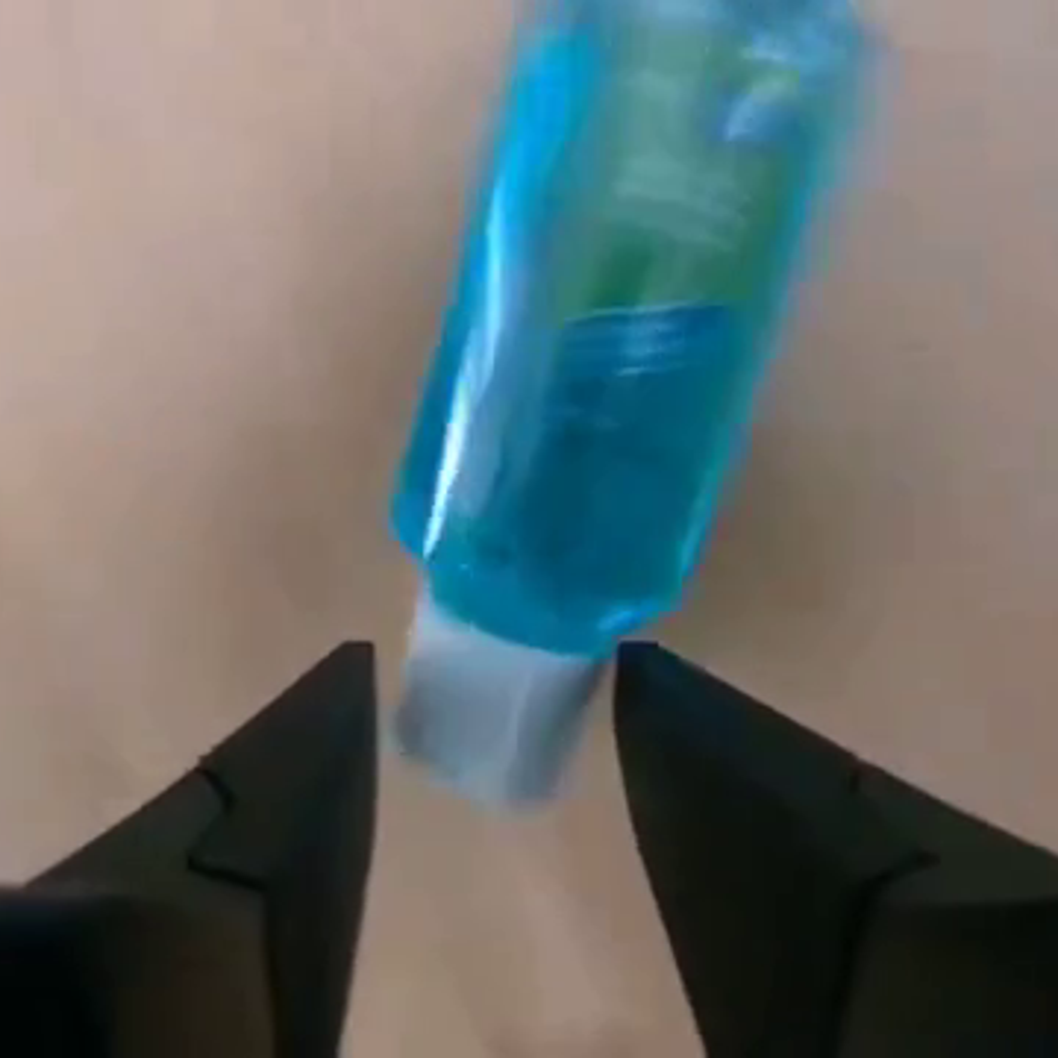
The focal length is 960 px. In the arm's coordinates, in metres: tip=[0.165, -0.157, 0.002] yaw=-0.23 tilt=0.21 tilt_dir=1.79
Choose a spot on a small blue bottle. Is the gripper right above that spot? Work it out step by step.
Small blue bottle: at (624, 324)
Where the gripper would land: (512, 684)
Gap right in the picture ≈ 0.010 m
Gap up in the picture ≈ 0.040 m
Picture right, in the arm's axes = (cos(yaw), sin(yaw)) = (cos(-0.23), sin(-0.23)) = (0.974, -0.228)
Picture up, in the arm's axes = (-sin(yaw), cos(yaw)) = (0.228, 0.974)
Move = gap right × picture right + gap up × picture up = 0.010 × (0.974, -0.228) + 0.040 × (0.228, 0.974) = (0.019, 0.037) m
Goal = tip + move = (0.165, -0.157) + (0.019, 0.037) = (0.184, -0.120) m
Length of the move = √(0.019² + 0.037²) = 0.042 m
Lined up (within 0.02 m)? 0.042 ≥ 0.02, so no
